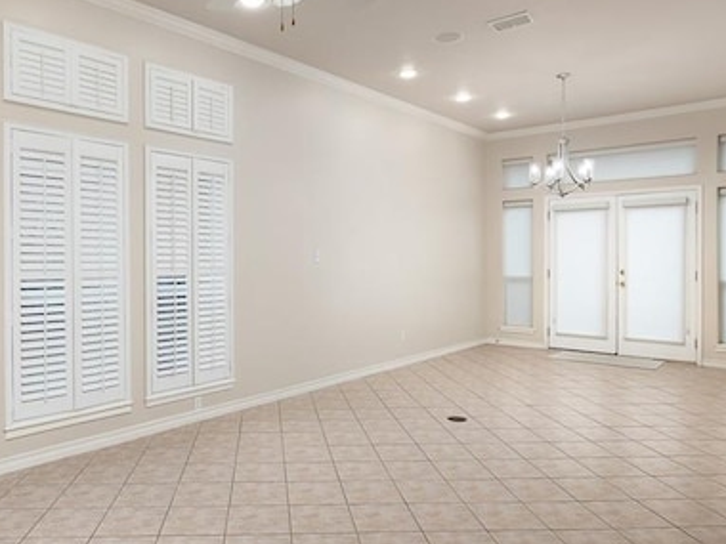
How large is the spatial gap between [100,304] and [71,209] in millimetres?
697

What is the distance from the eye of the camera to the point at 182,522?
110 inches

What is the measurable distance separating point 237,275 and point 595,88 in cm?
465

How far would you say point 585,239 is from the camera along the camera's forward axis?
27.2 ft

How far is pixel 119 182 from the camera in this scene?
152 inches

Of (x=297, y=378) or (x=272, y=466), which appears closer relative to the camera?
(x=272, y=466)

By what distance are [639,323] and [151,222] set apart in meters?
6.59

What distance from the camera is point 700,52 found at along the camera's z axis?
5.68 metres

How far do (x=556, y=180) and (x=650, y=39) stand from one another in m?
1.65

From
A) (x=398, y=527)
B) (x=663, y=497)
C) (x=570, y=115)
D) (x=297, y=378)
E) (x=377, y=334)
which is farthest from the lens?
(x=570, y=115)

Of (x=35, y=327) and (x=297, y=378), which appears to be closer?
(x=35, y=327)

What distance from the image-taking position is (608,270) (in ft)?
26.6

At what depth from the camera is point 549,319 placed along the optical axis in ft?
27.9

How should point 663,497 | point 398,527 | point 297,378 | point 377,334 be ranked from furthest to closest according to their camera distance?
point 377,334 → point 297,378 → point 663,497 → point 398,527

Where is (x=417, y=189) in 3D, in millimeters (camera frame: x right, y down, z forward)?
(652, -1057, 7360)

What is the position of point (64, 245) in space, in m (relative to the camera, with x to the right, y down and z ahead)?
(-2.04, -0.18, 3.54)

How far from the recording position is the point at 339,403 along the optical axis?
17.2ft

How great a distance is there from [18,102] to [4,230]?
0.83 m

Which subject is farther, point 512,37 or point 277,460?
point 512,37

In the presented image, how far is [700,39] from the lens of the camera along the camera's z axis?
5330 millimetres

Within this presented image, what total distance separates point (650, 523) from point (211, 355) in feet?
10.4

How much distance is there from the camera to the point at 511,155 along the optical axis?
882cm

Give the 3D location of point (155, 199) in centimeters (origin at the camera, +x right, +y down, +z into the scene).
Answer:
(-161, -56, 411)
